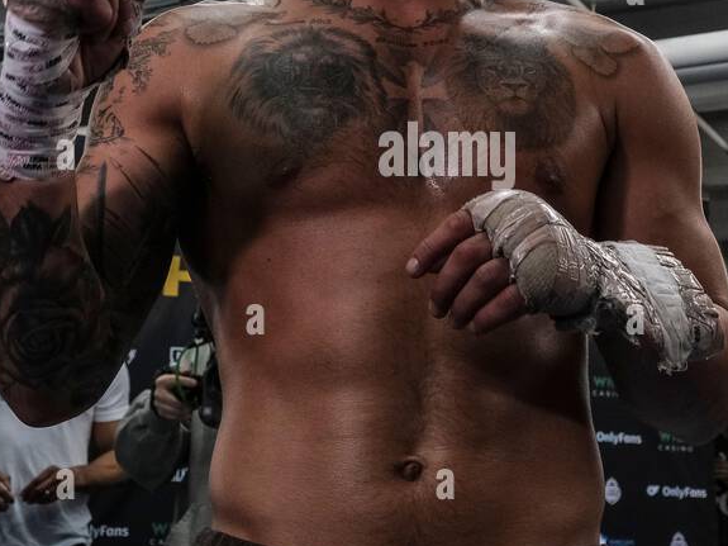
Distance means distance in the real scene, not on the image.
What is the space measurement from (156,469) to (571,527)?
2.40m

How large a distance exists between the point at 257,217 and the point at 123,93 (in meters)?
0.21

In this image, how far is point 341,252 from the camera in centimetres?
137

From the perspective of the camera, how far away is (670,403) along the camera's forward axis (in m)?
1.38

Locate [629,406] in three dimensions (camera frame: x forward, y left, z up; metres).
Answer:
(1.44, -0.29, -0.14)

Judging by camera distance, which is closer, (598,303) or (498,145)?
(598,303)

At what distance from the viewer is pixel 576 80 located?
1.51 metres

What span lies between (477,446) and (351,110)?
396mm

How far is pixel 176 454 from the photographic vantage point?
3625 millimetres

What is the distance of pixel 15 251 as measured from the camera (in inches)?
49.5

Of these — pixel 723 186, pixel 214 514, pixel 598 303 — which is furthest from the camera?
pixel 723 186

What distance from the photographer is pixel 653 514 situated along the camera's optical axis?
17.2ft

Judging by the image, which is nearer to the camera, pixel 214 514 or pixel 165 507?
pixel 214 514

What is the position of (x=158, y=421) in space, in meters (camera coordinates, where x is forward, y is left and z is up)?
(3.55, 0.54, -0.39)

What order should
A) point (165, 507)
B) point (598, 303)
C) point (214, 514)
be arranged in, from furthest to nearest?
point (165, 507)
point (214, 514)
point (598, 303)

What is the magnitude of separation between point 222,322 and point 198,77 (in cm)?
27

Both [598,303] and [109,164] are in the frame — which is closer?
[598,303]

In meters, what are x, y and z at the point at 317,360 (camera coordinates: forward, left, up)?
(1.34, 0.05, -0.09)

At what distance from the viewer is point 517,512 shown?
1.30 metres

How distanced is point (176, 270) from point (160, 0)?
310 centimetres

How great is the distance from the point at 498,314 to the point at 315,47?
1.67 feet

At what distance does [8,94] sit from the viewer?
3.97 feet

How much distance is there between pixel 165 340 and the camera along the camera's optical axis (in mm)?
4910
